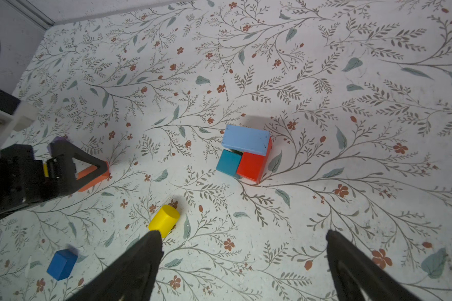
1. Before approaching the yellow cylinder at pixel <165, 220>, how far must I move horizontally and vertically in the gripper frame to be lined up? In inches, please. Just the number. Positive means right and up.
(-4.2, -4.2)
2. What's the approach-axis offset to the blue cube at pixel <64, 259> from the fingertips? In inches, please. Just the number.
4.1
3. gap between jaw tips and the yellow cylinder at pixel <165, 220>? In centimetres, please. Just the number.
18.4
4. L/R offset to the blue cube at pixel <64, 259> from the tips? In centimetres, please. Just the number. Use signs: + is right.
-27.9
